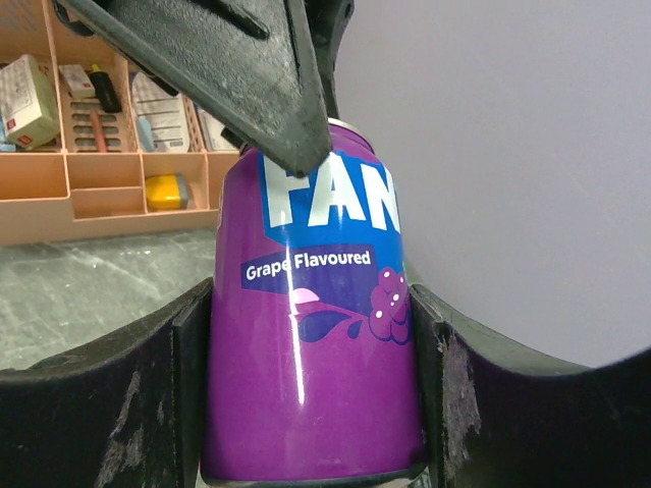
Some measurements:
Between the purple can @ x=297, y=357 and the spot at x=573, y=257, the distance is 500 mm.
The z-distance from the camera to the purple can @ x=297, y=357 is 97 mm.
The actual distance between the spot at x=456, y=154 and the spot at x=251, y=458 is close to 544 mm.
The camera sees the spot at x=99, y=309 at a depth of 476 mm.
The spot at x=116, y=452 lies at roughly 74 mm from the camera.
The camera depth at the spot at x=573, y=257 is 487 mm.
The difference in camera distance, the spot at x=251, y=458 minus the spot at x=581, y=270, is -392 mm.
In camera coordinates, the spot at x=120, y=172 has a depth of 506 mm.
